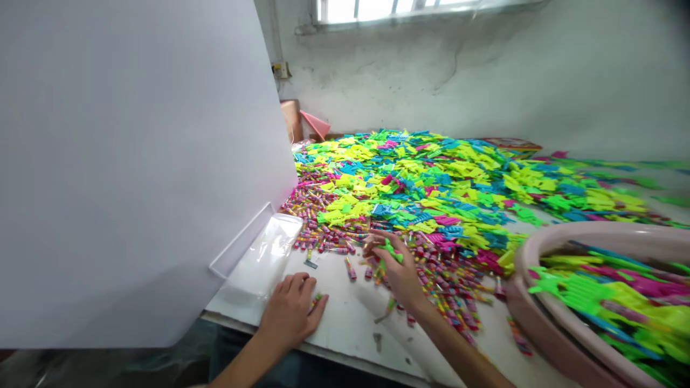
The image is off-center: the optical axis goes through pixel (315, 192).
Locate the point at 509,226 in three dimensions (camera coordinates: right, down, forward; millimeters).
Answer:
(584, 135, 512)

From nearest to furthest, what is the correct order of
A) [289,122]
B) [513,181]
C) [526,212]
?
[526,212]
[513,181]
[289,122]

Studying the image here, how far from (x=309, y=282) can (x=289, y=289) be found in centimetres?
3.9

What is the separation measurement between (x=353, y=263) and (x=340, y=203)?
233 mm

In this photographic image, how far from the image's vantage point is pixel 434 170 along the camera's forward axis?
2.249 ft

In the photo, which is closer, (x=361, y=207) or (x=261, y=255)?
(x=261, y=255)

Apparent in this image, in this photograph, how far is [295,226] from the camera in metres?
0.48

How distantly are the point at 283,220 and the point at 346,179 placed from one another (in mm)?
322

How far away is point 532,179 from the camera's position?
1.952 ft

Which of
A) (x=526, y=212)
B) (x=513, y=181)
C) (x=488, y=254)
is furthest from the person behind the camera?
(x=513, y=181)

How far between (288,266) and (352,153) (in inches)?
27.61

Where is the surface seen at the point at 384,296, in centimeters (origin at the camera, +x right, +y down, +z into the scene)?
(13.5, 27.5, 33.7)

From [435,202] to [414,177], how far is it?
0.19 m

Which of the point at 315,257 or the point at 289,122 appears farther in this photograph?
the point at 289,122

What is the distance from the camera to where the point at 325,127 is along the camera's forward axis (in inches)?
39.19

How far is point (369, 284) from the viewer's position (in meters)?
0.36

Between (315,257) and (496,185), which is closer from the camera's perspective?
(315,257)

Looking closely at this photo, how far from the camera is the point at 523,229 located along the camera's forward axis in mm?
496

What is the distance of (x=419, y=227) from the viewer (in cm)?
46.9

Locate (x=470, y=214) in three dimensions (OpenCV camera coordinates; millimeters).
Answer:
(464, 86, 510)

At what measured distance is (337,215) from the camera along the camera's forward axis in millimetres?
493

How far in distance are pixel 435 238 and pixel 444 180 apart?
36.2 cm

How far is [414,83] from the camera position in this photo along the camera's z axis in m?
0.85
